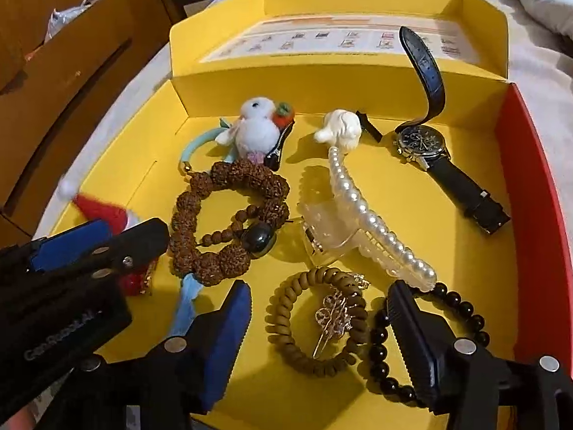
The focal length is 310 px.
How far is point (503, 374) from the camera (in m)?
0.066
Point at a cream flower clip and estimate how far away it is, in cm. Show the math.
Location: (342, 128)
Edges: (323, 121), (359, 138)
Span in the image = sqrt((359 - 323)**2 + (138 - 121)**2) = 40 px
Physical span ~ 2.8 cm
Depth = focal length * physical span / span in the image = 310 * 2.8 / 40 = 21.7 cm
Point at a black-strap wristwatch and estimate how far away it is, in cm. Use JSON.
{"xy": [426, 140], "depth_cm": 21.8}
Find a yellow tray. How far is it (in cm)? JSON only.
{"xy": [273, 427], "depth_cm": 12.8}
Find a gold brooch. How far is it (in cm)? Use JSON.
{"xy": [335, 318], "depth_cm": 15.2}
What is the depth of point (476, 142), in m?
0.223
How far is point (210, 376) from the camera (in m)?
0.069
